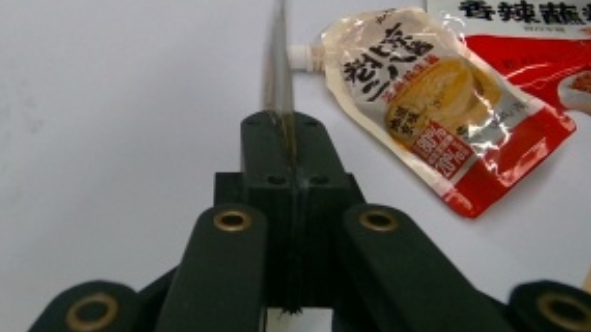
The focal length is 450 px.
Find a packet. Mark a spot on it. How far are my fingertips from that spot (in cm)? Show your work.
Where the fingertips would meet: pixel (271, 152), depth ≈ 11.4 cm
Packet: pixel (471, 131), depth ≈ 26.1 cm
Forward = object depth − fingertip depth = 26.1 − 11.4 = 14.7 cm
Right of the fingertips ≈ 12.9 cm
Down from the fingertips ≈ -0.2 cm
Distance = √(forward² + right² + down²) = √(14.7² + 12.9² + (-0.2)²) = 19.6 cm
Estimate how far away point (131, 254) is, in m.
0.264
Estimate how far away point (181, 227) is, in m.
0.270
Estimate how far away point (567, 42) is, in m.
0.302
